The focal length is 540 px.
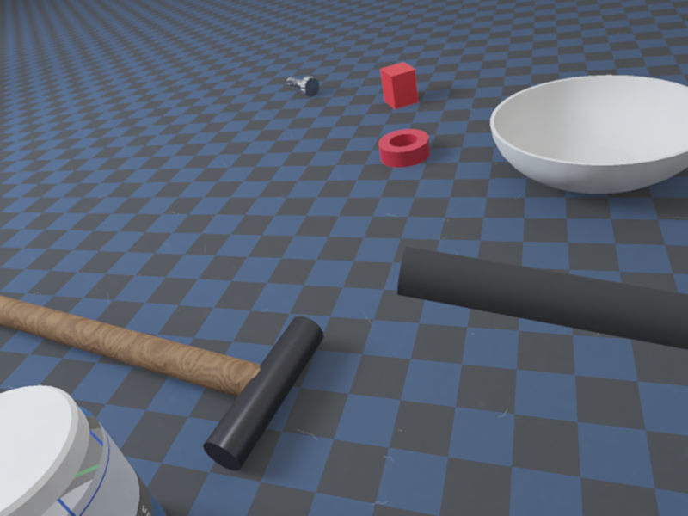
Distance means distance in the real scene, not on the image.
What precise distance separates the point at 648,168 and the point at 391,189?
235 mm

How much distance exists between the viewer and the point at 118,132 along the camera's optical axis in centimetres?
84.4

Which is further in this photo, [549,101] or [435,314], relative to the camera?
[549,101]

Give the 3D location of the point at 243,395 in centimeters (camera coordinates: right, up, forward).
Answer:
(-6.3, -8.7, 34.0)

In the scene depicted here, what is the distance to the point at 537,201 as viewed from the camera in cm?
49.8

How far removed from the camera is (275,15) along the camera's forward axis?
1322 mm

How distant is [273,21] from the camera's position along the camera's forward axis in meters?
1.267

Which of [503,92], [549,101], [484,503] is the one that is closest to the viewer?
[484,503]

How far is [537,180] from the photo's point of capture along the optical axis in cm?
48.1

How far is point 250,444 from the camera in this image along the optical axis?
32.4 centimetres

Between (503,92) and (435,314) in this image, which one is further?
(503,92)

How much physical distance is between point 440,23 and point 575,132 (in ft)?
1.791

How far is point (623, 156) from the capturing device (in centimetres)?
52.6

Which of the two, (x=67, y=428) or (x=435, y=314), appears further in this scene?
(x=435, y=314)

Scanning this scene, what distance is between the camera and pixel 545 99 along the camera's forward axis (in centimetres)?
57.4

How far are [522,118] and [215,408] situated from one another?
42.3cm

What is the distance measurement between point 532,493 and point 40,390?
0.828 feet

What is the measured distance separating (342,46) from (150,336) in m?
0.771

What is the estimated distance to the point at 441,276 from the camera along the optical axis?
0.735ft

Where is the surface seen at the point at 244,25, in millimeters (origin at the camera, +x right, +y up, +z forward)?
(-238, 558, 1291)

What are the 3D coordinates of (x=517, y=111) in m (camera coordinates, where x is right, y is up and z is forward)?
(0.182, 0.154, 0.564)

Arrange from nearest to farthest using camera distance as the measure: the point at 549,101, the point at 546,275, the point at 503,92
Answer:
the point at 546,275, the point at 549,101, the point at 503,92

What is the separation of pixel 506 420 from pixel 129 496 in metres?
0.211
